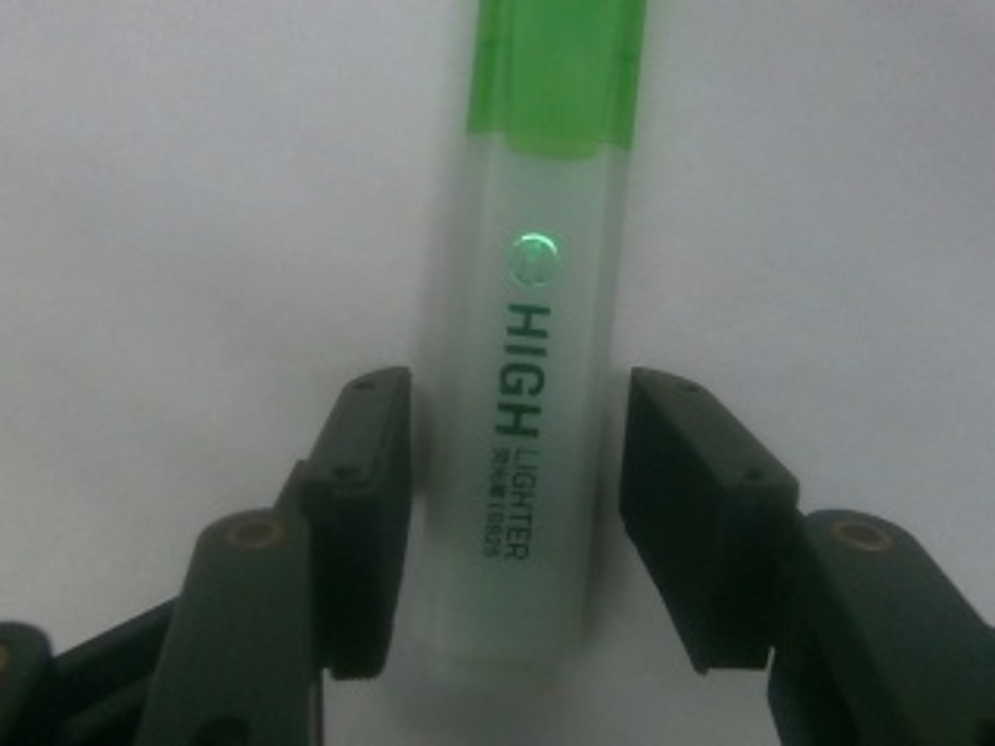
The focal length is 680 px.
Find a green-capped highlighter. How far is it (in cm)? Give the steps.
Location: (520, 402)
Edges: (452, 329), (603, 345)
Size in pixels = sqrt((603 - 452)^2 + (345 - 329)^2) = 152 px
Physical size: about 2.0 cm
Depth = focal length * physical size / size in pixels = 680 * 2.0 / 152 = 8.9 cm
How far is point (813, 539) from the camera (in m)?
0.07
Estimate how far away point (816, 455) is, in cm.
11.9
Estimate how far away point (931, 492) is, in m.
0.12
